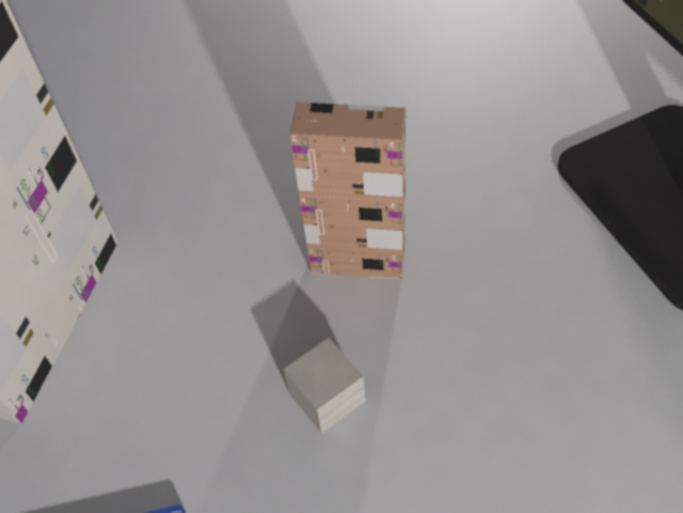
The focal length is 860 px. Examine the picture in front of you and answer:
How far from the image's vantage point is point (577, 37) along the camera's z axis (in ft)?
3.21

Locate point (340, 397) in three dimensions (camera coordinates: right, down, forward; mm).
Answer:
(0, 114, 695)

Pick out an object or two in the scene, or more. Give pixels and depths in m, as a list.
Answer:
- cube (324, 385): 0.694 m
- box (351, 187): 0.700 m

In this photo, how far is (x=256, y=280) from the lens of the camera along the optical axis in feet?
2.67

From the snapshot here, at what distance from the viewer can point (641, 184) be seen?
2.755 feet

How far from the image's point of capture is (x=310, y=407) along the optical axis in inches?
27.62

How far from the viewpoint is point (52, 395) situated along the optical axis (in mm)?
756

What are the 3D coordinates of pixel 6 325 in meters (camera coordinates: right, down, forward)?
(-0.266, 0.055, 0.691)

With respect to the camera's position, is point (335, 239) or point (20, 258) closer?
point (20, 258)

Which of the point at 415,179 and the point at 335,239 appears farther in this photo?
the point at 415,179

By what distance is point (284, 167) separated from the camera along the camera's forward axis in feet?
2.93

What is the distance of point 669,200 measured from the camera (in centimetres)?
82.6

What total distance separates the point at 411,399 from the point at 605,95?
1.384 feet

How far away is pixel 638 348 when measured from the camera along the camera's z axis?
2.452 feet

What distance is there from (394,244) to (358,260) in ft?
0.15

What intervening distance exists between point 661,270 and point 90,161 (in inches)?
23.06

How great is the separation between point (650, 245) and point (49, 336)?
55.4cm
